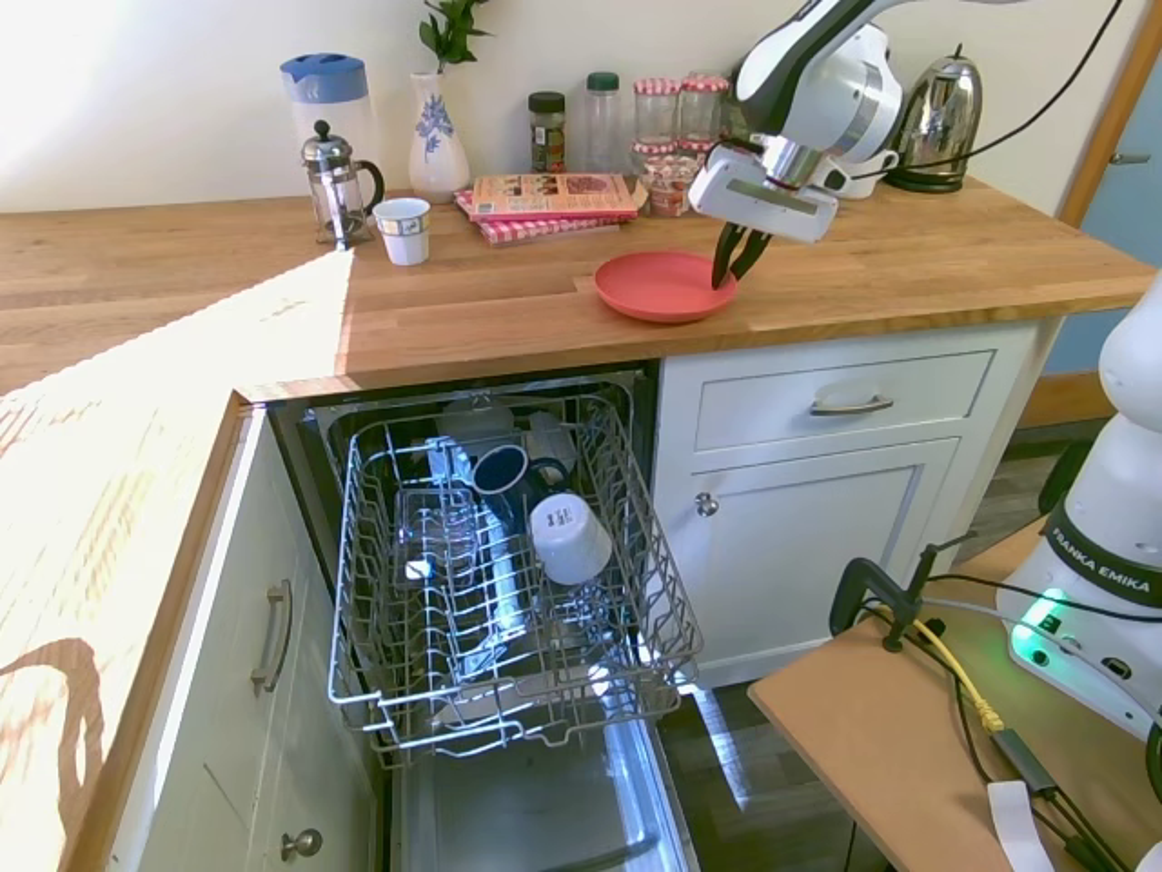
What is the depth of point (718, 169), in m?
0.876
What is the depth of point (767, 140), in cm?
87.2
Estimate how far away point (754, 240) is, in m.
0.966
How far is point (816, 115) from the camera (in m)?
0.741
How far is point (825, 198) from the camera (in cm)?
92.3
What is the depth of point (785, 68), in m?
0.707
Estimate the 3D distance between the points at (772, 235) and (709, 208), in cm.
11.0
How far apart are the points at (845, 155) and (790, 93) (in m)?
0.106
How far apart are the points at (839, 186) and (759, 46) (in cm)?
23.4
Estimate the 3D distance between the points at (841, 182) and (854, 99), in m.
0.176
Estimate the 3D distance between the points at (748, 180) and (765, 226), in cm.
7.0
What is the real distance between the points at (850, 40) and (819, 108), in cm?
11.6
